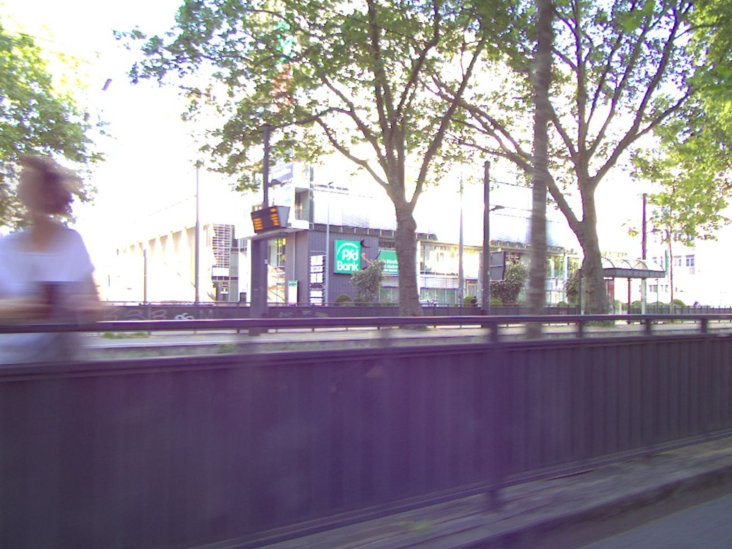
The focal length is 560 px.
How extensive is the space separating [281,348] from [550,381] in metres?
10.1

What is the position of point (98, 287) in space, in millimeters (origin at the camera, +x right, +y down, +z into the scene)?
(-959, 44, 1919)

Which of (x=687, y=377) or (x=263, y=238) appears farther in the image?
(x=263, y=238)

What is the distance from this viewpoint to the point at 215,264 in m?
64.6

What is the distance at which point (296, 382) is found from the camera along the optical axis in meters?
8.83

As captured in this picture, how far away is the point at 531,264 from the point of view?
402 centimetres

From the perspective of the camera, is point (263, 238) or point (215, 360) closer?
point (215, 360)

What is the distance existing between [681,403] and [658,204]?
100 feet

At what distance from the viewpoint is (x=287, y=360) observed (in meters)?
11.2

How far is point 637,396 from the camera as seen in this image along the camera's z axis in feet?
12.3

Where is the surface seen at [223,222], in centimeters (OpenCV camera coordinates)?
(-1695, -599, 6530)

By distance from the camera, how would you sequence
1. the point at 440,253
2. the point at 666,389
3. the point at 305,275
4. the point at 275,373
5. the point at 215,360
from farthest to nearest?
the point at 440,253
the point at 305,275
the point at 215,360
the point at 275,373
the point at 666,389

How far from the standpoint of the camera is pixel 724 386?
175 inches

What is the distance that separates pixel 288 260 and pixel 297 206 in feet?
15.5

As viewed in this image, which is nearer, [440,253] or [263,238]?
[263,238]

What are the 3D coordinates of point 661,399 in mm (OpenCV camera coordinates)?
(1943, 800, 3960)

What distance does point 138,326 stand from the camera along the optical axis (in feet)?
6.08

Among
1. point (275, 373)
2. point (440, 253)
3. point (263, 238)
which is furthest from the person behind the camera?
point (440, 253)

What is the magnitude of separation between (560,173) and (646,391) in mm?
28007

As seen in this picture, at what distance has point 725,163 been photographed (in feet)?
152

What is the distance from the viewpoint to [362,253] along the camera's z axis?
40107 millimetres

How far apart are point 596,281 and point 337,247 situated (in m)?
24.3

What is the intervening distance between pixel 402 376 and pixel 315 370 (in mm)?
1473
